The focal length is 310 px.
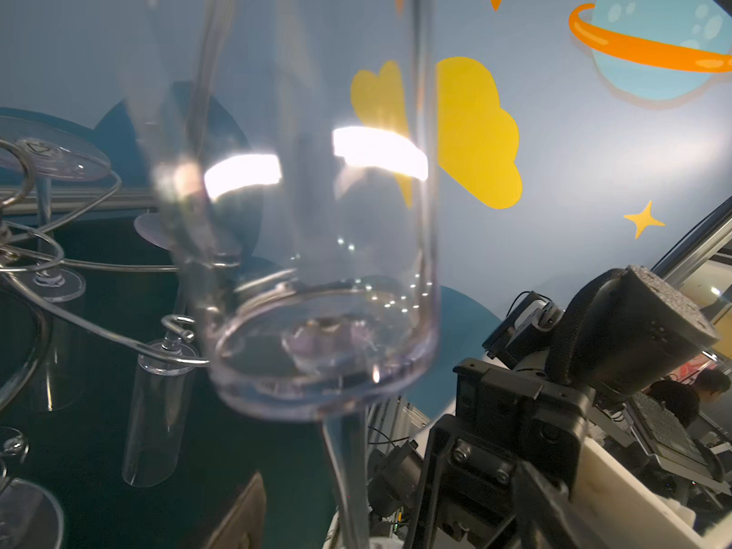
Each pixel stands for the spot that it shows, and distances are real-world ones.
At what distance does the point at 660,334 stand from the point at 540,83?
23.37 inches

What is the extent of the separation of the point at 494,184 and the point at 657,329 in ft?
1.781

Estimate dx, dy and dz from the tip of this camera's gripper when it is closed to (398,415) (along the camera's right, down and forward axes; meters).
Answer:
(0.079, 0.277, 0.664)

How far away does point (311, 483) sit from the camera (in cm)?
49.4

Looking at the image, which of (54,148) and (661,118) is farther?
(661,118)

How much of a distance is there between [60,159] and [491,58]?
66.2cm

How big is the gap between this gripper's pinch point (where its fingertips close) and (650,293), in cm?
18.6

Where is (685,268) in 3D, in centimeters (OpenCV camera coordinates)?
(64.3, -1.1, 57.7)

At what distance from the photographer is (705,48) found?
53.5 cm

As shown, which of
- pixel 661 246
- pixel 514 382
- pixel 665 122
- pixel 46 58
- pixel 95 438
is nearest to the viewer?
pixel 514 382

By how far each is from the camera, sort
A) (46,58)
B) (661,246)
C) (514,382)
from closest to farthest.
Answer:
(514,382)
(46,58)
(661,246)

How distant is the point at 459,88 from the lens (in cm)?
63.0

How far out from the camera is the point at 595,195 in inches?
24.24

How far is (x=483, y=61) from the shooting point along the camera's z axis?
0.611 meters

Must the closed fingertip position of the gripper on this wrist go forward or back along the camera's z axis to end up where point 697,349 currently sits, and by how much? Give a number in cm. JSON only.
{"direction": "forward", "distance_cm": 6.6}

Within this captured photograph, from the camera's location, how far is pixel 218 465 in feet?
1.447

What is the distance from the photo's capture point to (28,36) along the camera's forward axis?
48.3 centimetres

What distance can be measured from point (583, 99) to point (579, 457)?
0.681m

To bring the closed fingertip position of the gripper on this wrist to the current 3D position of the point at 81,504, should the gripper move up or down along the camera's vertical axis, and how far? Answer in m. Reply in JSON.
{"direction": "down", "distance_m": 0.175}

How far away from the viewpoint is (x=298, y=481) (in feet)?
1.593

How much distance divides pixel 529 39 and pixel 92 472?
0.906 m

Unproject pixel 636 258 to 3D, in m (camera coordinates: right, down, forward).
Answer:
(0.580, -0.031, 0.623)

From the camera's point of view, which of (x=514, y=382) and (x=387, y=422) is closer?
(x=514, y=382)

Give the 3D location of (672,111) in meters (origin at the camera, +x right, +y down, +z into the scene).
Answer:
(0.569, -0.281, 0.561)

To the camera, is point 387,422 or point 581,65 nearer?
point 581,65

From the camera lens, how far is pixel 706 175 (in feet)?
1.863

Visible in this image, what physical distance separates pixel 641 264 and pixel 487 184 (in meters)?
0.367
